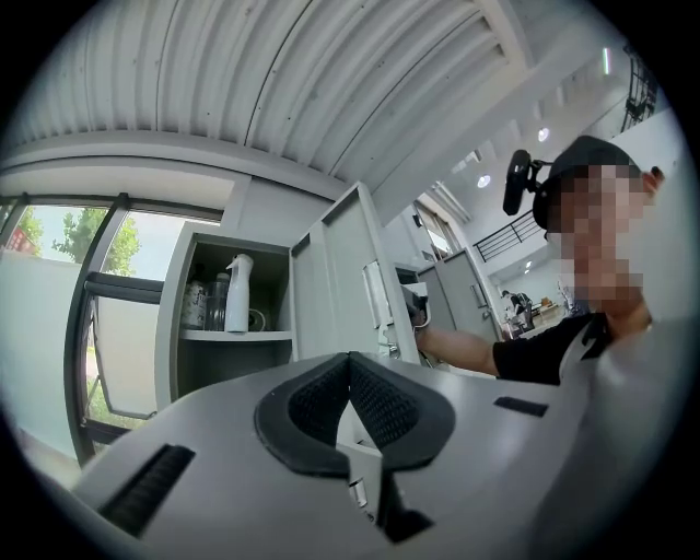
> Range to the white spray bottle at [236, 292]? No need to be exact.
0.35 metres.
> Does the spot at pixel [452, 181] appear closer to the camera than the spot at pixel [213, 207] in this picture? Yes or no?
No.
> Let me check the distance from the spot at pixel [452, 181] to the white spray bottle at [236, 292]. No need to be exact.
5.83 metres.
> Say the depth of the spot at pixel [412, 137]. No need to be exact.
1.08 metres.
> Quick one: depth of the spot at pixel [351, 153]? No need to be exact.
1.18 metres.
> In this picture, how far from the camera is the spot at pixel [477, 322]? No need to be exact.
0.54 metres.
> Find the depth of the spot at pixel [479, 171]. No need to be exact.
3.71 metres.
